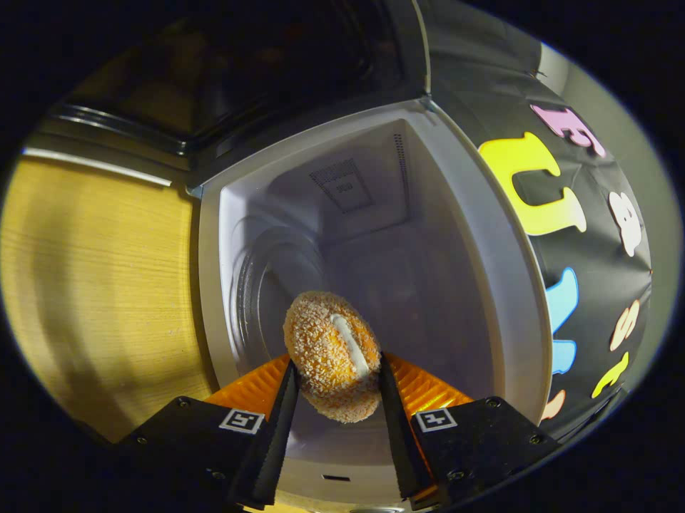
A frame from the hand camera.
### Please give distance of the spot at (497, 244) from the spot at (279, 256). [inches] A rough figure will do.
8 inches

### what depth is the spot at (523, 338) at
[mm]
81 millimeters

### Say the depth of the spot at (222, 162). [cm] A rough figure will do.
15 centimeters

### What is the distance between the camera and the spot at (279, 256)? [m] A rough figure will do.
0.23 meters

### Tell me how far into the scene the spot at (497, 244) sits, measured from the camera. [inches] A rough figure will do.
4 inches

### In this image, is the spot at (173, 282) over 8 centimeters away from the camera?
yes

